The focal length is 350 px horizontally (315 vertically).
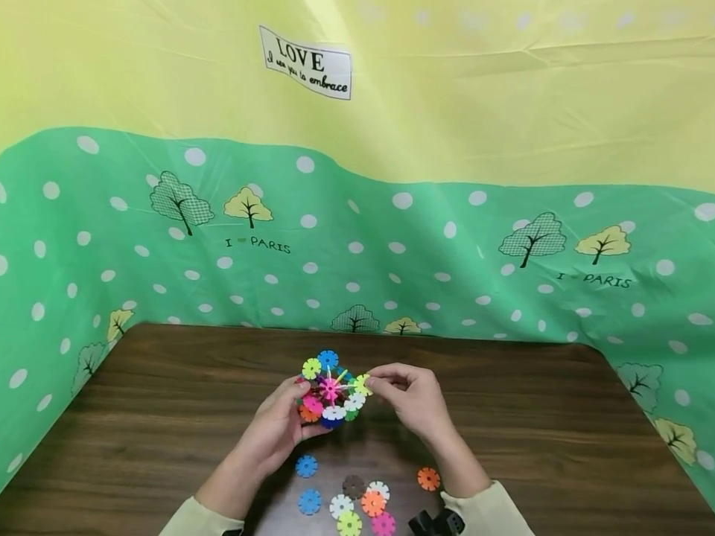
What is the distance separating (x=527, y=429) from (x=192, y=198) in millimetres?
658

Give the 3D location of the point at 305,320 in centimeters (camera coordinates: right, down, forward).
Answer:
(-11.2, 12.4, 74.1)

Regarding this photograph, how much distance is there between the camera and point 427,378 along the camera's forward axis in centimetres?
46.6

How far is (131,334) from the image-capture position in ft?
2.358

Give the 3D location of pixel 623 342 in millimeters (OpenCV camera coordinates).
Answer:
(507, 158, 671)

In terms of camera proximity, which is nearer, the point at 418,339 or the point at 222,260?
the point at 222,260

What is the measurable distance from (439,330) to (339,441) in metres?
0.320

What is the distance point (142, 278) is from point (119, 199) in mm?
193

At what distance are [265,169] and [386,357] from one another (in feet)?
1.428

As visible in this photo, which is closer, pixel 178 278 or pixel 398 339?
pixel 178 278

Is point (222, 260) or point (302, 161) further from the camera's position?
point (222, 260)

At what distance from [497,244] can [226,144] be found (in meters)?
0.451

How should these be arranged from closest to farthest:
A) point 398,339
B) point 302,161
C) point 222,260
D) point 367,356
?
point 302,161 < point 222,260 < point 367,356 < point 398,339

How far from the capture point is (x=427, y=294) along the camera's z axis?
0.628 metres

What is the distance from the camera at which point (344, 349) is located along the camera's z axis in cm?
69.3

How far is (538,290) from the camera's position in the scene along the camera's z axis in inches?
25.80

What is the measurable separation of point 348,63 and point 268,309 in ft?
1.718

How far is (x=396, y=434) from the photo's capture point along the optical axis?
0.565 meters

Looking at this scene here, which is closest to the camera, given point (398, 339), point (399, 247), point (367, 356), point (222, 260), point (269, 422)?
point (269, 422)

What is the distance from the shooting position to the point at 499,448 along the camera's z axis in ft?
1.760

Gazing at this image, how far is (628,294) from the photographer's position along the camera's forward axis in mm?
612

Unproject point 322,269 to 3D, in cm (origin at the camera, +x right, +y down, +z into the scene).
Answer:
(-6.4, 0.3, 63.4)

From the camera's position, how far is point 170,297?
0.694 m
